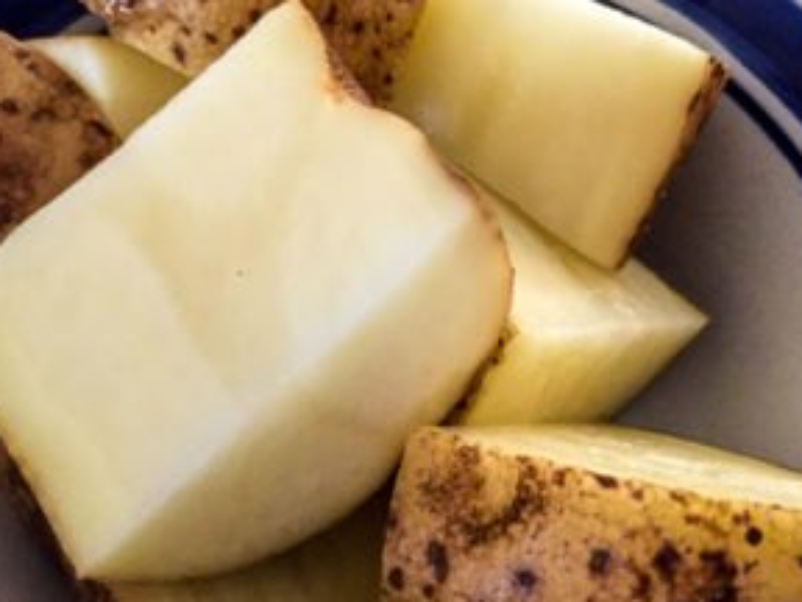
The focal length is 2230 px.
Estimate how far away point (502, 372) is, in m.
0.296
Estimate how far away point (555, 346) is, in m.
0.302
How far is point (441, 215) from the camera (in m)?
0.282
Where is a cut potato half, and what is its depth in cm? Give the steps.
Pixel: (232, 316)
Opposite edges: (37, 494), (427, 143)
Apparent span = sqrt((427 - 37)^2 + (494 - 143)^2) = 525 px
Real span ≈ 6.8 cm
Depth = focal length * real span / apparent span = 2230 * 6.8 / 525 = 28.9 cm
